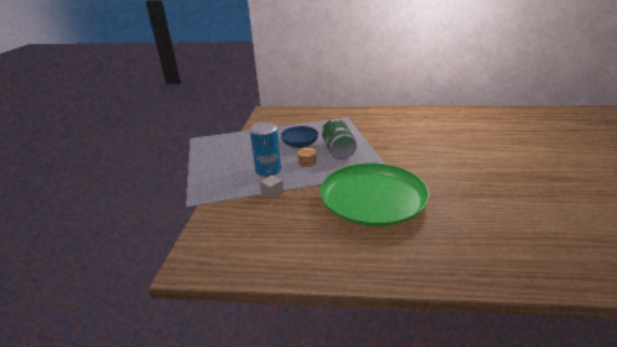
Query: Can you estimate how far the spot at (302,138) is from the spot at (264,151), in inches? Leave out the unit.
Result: 9.2
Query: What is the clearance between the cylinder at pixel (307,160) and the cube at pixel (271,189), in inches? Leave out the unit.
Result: 4.6
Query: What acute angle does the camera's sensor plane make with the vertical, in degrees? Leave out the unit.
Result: 31
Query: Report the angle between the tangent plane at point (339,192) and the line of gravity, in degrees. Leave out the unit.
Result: 89
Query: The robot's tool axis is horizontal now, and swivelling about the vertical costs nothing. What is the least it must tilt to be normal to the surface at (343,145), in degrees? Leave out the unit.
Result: 1
